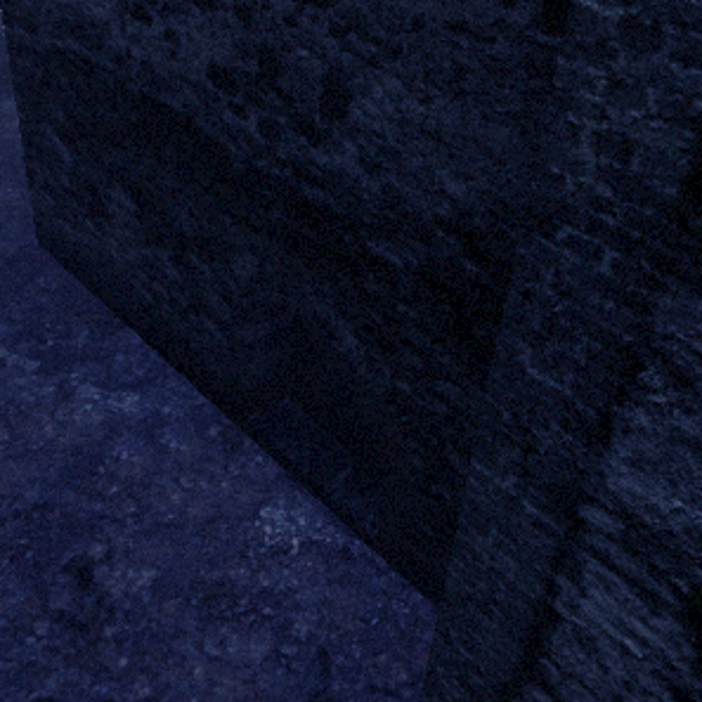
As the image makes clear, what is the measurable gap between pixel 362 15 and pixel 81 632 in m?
3.82

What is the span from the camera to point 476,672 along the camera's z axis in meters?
3.37

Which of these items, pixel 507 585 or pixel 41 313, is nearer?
pixel 507 585

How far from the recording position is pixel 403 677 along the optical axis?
4707 millimetres

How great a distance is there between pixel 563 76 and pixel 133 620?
4195 mm

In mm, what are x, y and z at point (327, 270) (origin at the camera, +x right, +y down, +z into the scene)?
(-119, -484, 4395)

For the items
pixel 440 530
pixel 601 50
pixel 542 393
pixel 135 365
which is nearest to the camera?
pixel 601 50

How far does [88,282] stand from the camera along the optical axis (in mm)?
7346

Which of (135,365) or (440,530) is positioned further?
(135,365)

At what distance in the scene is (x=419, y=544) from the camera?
16.0 ft

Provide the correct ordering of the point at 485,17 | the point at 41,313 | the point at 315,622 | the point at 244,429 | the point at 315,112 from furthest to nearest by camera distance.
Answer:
the point at 41,313 > the point at 244,429 > the point at 315,622 > the point at 315,112 > the point at 485,17

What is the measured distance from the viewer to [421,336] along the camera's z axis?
4.01 metres

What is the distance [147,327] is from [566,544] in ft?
15.9

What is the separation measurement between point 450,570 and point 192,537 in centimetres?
259

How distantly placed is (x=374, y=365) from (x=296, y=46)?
183 centimetres

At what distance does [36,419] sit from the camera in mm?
6116

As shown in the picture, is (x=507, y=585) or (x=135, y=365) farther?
(x=135, y=365)

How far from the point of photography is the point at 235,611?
4.98 m

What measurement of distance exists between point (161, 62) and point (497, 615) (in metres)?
3.80

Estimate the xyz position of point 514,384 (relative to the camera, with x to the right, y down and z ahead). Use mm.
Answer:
(551, 100, 2511)

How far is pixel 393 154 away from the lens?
3.57 meters

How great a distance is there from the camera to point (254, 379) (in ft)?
19.1

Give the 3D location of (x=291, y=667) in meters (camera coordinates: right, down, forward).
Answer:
(-0.30, 1.77, 4.73)
